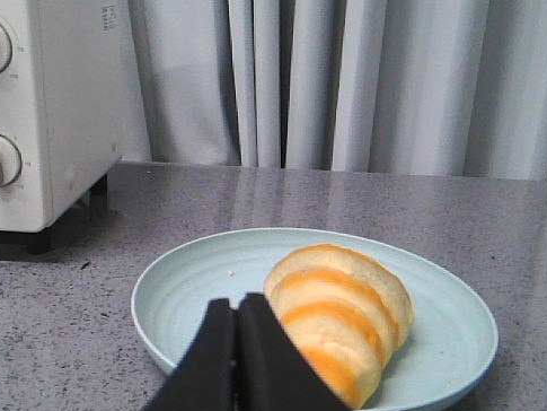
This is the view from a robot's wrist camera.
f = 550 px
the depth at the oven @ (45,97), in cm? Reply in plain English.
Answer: The image puts the oven @ (45,97) at a depth of 37.5 cm.
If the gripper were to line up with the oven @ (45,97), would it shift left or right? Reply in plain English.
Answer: The lateral correction needed for the oven @ (45,97) is to the left.
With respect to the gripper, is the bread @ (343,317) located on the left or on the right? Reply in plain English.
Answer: To bring the tool in line with the bread @ (343,317), nudge it right.
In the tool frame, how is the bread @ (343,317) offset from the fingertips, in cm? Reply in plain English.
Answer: Measured from the fingertips in the gripper's frame, the bread @ (343,317) lies 5.2 cm right, 8.4 cm down and 13.1 cm forward.
